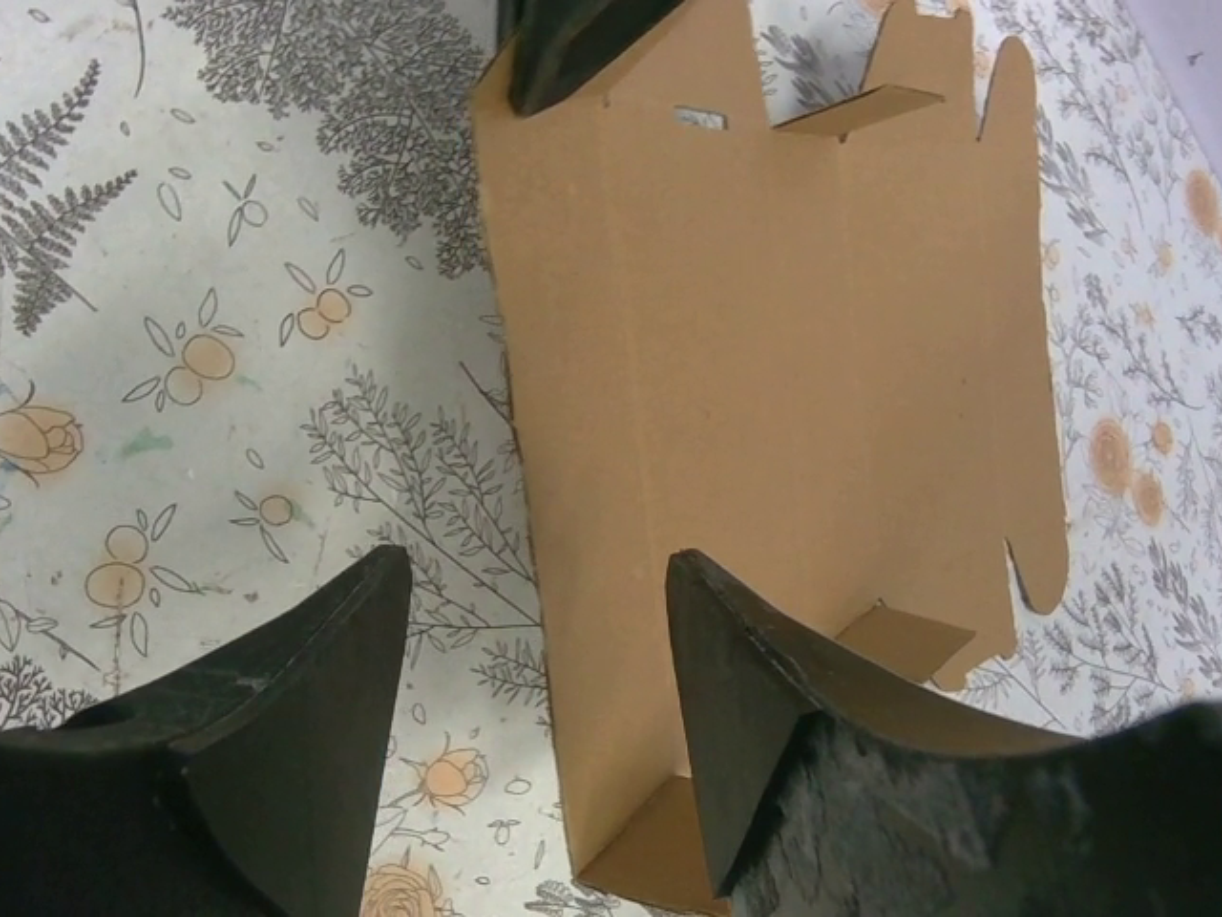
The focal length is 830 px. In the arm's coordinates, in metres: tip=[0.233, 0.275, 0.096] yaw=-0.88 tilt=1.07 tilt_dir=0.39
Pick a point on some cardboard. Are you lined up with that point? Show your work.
Cardboard: pixel (772, 287)
Where the gripper would land if lowered vertically: (382, 568)
Offset right in the image ≈ 0.133 m
Offset up in the image ≈ 0.096 m
Image right, in the arm's axes = (cos(yaw), sin(yaw)) = (cos(-0.88), sin(-0.88)) = (0.637, -0.771)
Image up, in the arm's axes = (-sin(yaw), cos(yaw)) = (0.771, 0.637)
Move = offset right * image right + offset up * image up = 0.133 * (0.637, -0.771) + 0.096 * (0.771, 0.637) = (0.159, -0.041) m
Goal = tip + move = (0.233, 0.275) + (0.159, -0.041) = (0.392, 0.234) m
Distance to move = sqrt(0.159^2 + (-0.041)^2) = 0.164 m
Lined up (within 0.02 m)? 0.164 >= 0.02, so no
